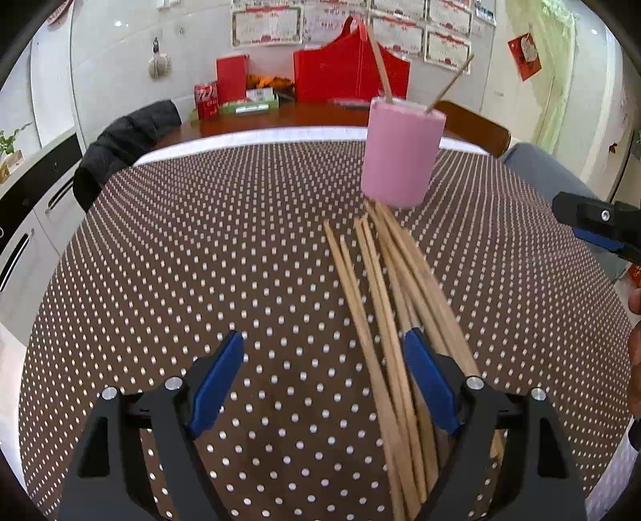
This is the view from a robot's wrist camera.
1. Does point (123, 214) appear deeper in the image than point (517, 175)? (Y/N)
N
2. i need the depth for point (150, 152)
0.404 m
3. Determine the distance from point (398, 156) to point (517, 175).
0.427 m
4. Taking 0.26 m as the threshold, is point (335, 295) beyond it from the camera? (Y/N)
N
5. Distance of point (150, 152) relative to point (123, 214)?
0.276 m
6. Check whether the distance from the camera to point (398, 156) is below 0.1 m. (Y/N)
N
